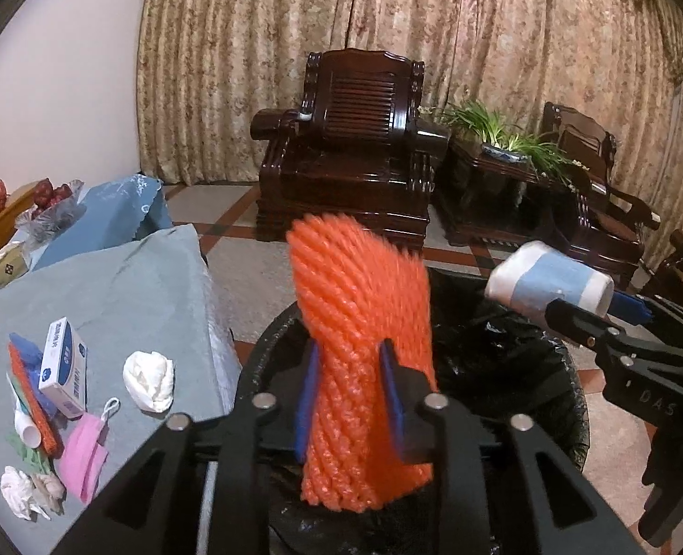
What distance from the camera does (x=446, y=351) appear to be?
14.31 inches

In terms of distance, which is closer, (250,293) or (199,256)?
(199,256)

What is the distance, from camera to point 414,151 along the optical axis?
115.8cm

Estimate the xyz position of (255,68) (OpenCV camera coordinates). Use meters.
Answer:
(-0.621, -1.471, 1.558)

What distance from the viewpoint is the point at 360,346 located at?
120 mm

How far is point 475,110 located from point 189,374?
5.693ft

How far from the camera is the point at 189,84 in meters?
1.58

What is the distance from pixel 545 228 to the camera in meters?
1.36

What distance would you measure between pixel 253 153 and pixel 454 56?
1.58 meters

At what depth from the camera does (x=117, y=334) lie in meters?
0.28

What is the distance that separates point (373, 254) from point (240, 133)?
2.16 metres

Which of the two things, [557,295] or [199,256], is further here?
[199,256]

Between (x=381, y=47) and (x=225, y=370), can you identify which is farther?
(x=381, y=47)

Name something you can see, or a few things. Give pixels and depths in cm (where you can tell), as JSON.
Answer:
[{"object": "small white box", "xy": [63, 369]}, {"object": "desk", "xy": [129, 290], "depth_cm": 33.6}]

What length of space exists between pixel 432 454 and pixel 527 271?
136mm

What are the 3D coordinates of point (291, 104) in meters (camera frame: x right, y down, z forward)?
(-0.351, -1.183, 1.691)

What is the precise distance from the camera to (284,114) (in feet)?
3.66

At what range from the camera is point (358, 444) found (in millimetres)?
101
